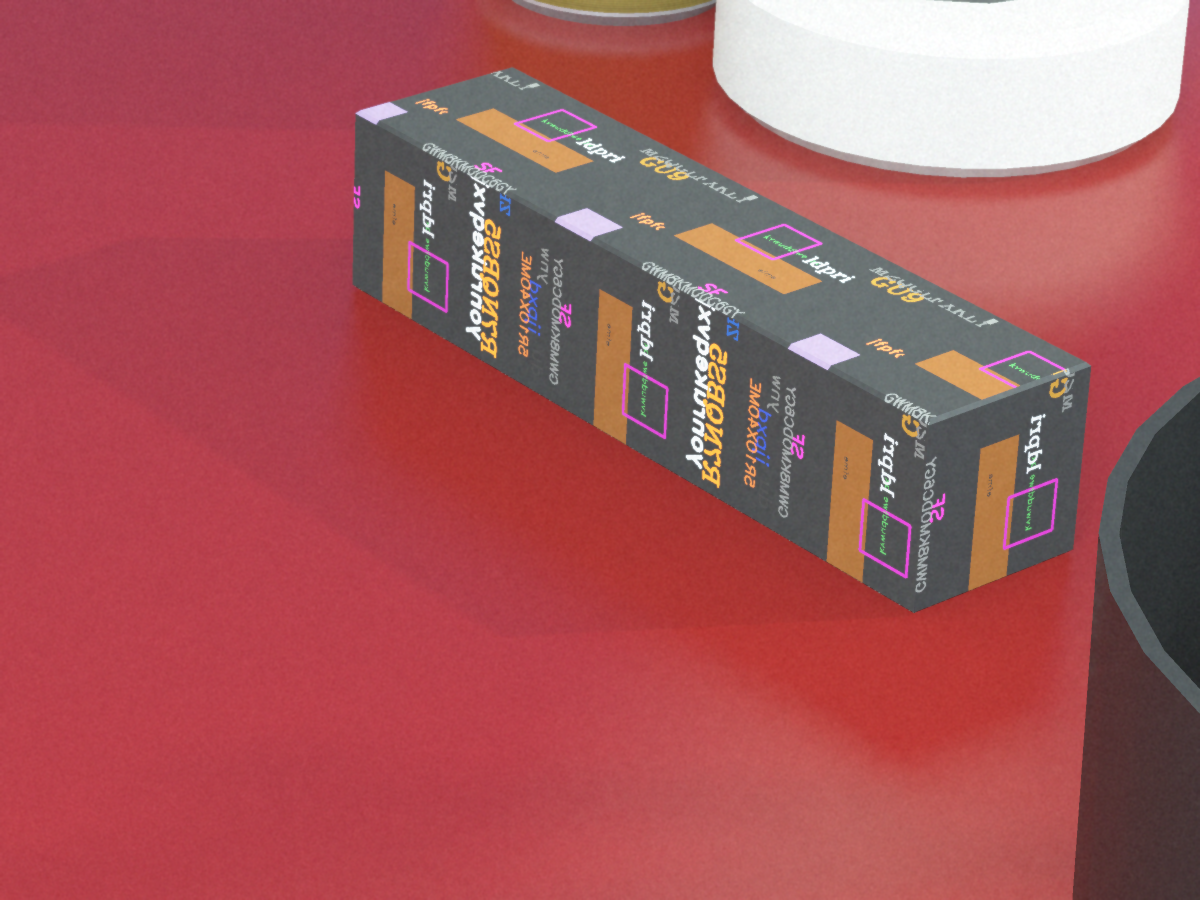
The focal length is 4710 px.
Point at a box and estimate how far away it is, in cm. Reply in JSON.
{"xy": [723, 335], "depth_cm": 91.7}
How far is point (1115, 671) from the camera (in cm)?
66.9
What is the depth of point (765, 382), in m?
0.911
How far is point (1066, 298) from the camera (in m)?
1.022
